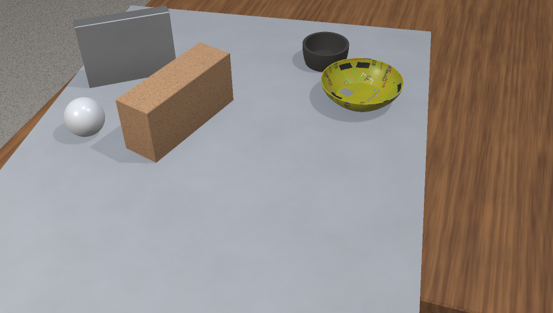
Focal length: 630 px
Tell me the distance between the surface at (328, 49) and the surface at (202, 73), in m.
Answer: 0.21 metres
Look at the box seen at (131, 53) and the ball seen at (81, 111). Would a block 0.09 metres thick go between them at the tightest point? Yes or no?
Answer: no
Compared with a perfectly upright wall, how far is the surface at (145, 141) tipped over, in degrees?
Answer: 0°
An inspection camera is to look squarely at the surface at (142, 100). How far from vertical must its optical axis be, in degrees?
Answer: 0°
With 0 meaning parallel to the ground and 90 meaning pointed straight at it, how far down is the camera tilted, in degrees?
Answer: 41°
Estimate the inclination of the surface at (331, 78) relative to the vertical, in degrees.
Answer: 39°
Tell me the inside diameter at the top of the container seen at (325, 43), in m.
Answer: 0.05 metres
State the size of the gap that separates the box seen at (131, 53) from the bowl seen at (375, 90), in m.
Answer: 0.18 metres
